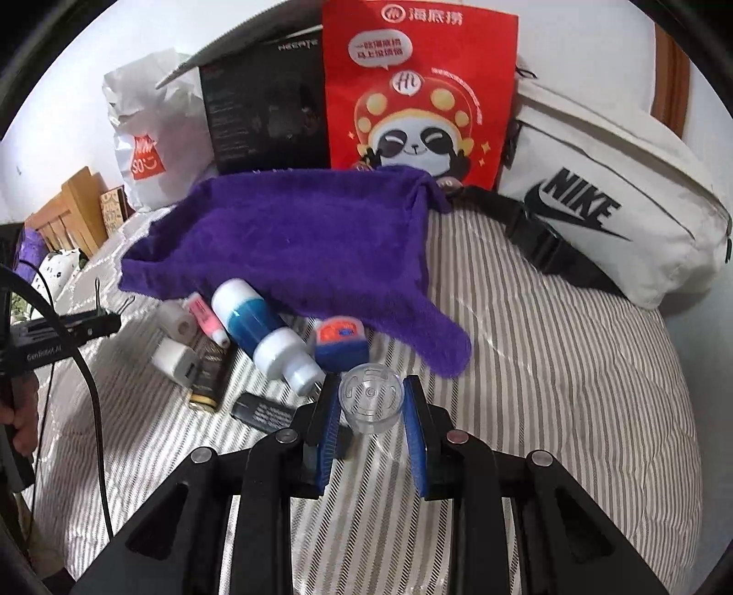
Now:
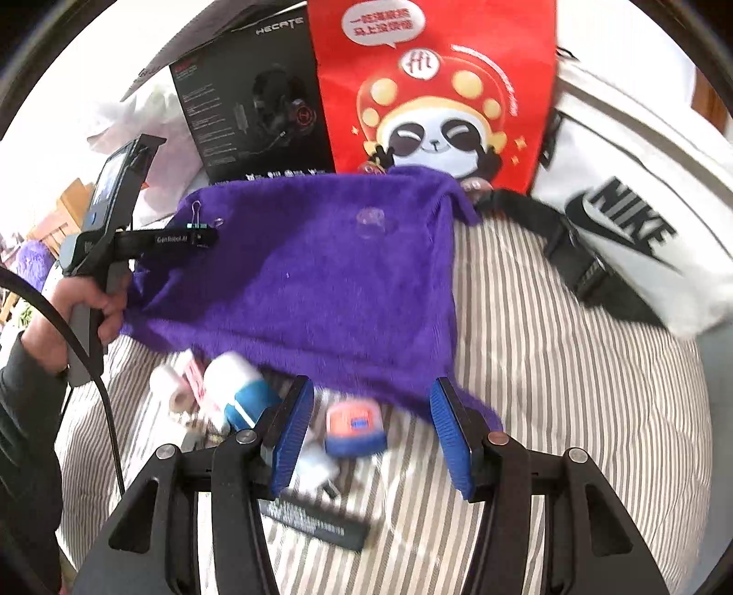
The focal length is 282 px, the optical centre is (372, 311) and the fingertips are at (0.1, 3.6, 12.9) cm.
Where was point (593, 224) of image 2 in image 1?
[548, 209]
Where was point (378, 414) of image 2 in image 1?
[362, 330]
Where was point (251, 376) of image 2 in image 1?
[251, 295]
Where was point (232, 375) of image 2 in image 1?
[234, 294]
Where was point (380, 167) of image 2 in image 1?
[369, 166]
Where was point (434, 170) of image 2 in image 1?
[414, 169]
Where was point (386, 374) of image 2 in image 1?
[370, 293]
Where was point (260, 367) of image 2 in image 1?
[261, 293]
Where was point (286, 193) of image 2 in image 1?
[288, 183]
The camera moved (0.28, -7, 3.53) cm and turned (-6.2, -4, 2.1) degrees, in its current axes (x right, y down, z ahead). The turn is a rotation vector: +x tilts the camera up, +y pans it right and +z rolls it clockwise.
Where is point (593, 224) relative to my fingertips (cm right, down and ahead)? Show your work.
Same point in image 1: (548, 209)
Lens distortion: too large to triangulate
Estimated depth ~ 20.6 cm
Right of the camera ~ 21.9 cm
Down from the camera ~ -8.6 cm
Offset = (right, down, depth) - fingertips = (21.9, -8.6, 20.6) - (0.1, 3.6, 12.9) = (21.8, -12.2, 7.7) cm
Is that point where the fingertips would close? no
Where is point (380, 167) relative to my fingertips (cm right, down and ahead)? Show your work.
Same point in image 1: (369, 166)
Lens distortion: too large to triangulate
Estimated depth ~ 27.8 cm
Right of the camera ~ 0.8 cm
Down from the camera ~ -15.7 cm
Offset = (right, down, depth) - fingertips = (0.8, -15.7, 27.8) - (0.1, 3.6, 12.9) = (0.7, -19.3, 14.9) cm
Is that point where the fingertips would close? no
